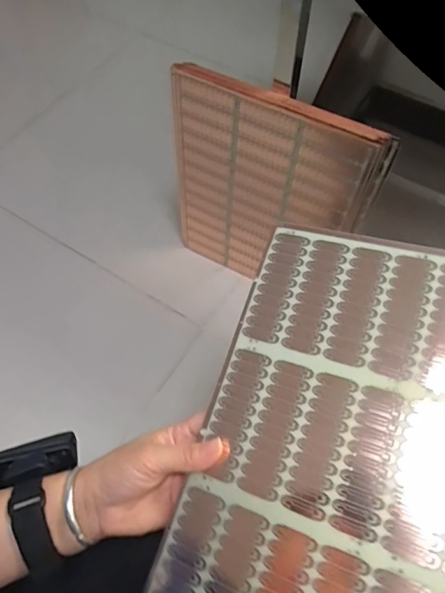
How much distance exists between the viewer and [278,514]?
0.993 feet

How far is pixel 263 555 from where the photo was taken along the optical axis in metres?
0.296

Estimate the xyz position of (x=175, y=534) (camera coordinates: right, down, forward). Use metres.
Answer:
(-0.034, 0.175, 0.317)

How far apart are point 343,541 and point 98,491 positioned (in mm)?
179

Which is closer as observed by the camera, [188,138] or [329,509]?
[329,509]

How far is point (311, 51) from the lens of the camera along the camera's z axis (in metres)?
1.078

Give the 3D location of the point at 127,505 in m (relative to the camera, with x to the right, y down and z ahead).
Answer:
(-0.072, 0.159, 0.329)

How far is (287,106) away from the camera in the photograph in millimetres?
639

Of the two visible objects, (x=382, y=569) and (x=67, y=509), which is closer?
(x=382, y=569)

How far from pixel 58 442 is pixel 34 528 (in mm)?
68

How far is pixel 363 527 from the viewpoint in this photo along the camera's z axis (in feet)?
0.939

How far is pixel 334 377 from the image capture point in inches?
12.91

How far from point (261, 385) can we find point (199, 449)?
0.221 ft

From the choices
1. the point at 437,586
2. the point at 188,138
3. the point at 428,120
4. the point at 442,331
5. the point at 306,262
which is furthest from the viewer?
the point at 428,120

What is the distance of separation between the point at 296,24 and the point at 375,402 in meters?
0.495

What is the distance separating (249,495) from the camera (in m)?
0.313

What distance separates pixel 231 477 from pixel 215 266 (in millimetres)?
761

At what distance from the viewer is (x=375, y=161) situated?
0.645m

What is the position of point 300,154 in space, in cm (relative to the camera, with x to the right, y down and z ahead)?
(12.3, -22.4, 68.1)

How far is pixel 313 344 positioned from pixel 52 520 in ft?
0.775

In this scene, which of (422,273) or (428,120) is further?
(428,120)

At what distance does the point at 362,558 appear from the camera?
280mm

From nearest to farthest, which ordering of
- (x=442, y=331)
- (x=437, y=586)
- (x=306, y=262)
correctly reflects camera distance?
(x=437, y=586), (x=442, y=331), (x=306, y=262)
